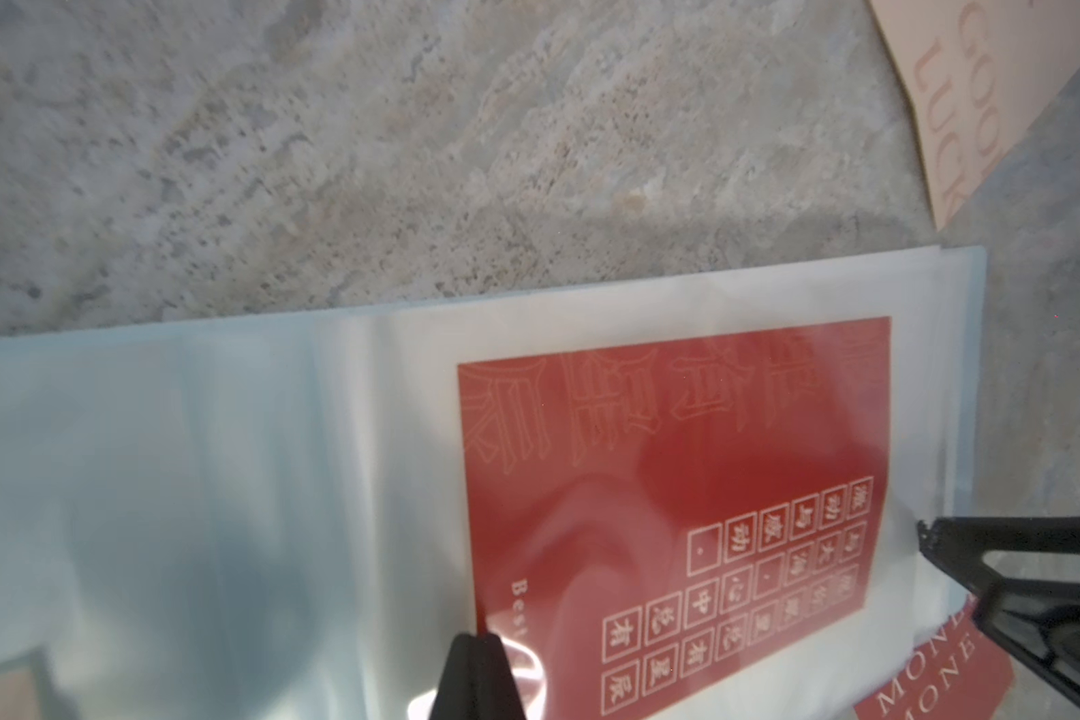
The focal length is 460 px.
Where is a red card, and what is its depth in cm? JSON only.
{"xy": [675, 473], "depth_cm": 12.1}
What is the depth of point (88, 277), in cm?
8.6
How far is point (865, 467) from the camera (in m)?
0.156
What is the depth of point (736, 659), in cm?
14.0
